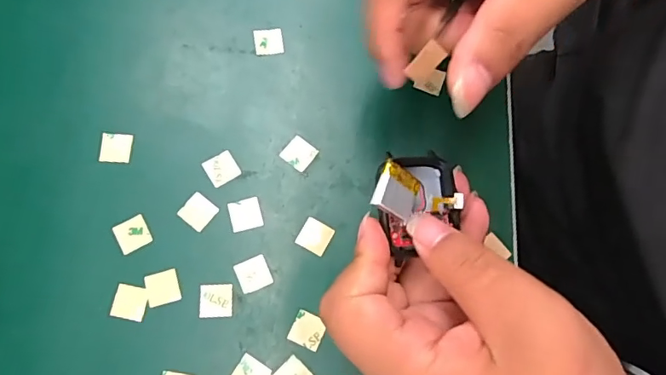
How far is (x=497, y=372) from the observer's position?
16.8 centimetres

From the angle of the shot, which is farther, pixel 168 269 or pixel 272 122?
pixel 272 122

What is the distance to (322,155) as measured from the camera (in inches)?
10.51

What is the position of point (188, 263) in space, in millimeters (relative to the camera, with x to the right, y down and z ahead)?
(-72, 38, 247)

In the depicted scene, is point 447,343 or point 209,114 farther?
point 209,114

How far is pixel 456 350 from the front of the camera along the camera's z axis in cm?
17.5

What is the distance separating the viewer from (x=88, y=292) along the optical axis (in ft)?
0.79

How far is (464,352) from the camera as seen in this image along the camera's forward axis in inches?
6.89

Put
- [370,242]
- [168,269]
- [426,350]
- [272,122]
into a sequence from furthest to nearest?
1. [272,122]
2. [168,269]
3. [370,242]
4. [426,350]

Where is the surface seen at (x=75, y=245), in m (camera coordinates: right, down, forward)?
(-0.128, 0.029, 0.247)

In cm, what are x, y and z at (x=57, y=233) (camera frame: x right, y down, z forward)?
(-13.7, 2.3, 24.7)

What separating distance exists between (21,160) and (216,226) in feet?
0.34

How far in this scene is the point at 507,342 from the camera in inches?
6.60

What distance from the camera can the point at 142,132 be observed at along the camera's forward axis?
26.3 cm

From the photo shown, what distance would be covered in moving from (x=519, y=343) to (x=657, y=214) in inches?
5.92

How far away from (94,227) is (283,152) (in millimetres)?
102

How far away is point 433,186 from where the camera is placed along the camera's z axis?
8.91 inches

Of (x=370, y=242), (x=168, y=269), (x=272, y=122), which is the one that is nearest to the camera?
(x=370, y=242)

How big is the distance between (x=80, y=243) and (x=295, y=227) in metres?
0.11

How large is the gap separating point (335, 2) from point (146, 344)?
0.21m

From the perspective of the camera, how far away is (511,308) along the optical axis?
171mm

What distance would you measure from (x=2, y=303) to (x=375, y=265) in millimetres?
183

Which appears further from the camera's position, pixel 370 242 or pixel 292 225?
pixel 292 225
